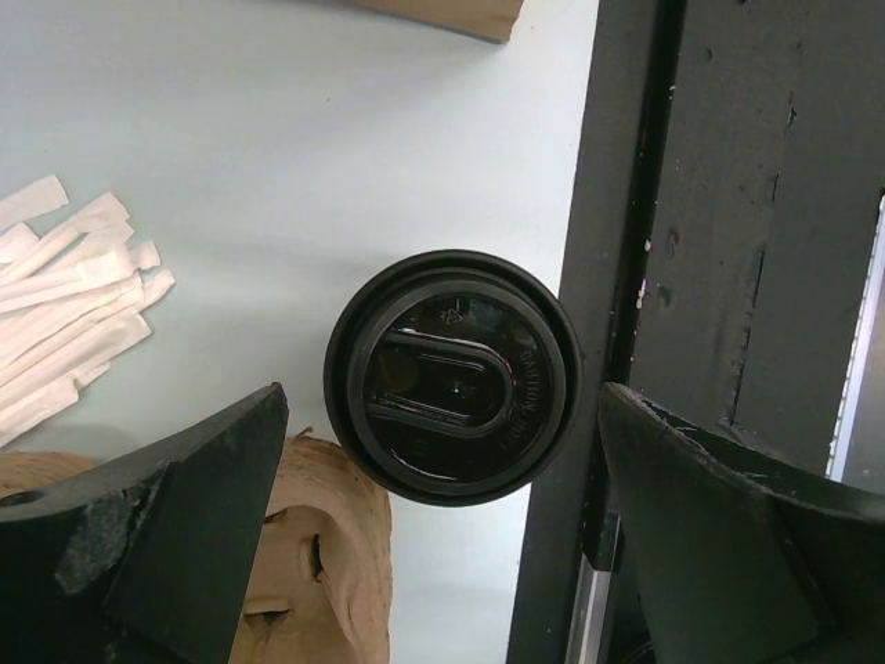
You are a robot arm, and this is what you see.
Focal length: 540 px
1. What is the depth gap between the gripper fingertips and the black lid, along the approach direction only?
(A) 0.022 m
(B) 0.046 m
(A)
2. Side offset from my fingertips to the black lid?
0.004 m to the right.
